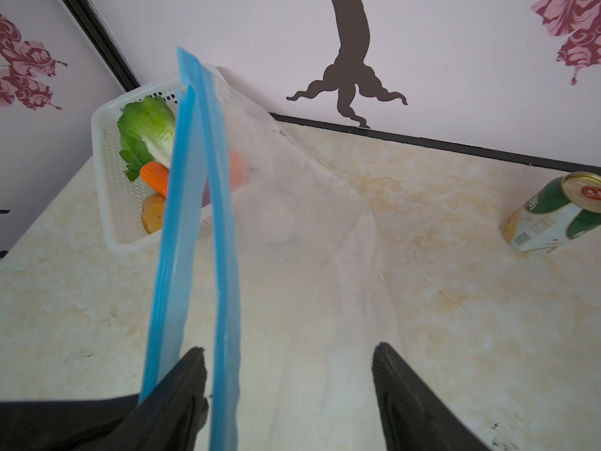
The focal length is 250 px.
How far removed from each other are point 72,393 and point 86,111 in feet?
1.913

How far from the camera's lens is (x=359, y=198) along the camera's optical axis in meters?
0.465

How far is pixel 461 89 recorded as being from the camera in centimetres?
45.6

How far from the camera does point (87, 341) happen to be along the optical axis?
0.385 meters

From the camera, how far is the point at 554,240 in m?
0.350

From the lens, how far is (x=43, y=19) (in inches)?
18.53

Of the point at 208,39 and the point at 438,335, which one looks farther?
the point at 208,39

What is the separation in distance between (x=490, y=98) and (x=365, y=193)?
266 millimetres

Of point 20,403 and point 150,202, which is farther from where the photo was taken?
point 150,202

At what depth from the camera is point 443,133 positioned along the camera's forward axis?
0.524 meters

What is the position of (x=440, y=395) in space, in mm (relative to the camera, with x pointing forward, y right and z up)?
(332, 173, -196)

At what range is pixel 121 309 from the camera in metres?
0.404

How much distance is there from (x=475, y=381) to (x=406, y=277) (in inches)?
5.38

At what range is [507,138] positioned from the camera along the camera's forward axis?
496mm

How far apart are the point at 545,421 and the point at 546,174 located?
0.358 metres

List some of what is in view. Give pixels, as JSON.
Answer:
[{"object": "zip-top bag", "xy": [289, 218]}]

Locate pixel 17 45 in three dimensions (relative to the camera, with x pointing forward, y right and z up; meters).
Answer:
(0.447, -0.555, 0.329)

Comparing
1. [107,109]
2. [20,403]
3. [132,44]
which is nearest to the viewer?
[20,403]
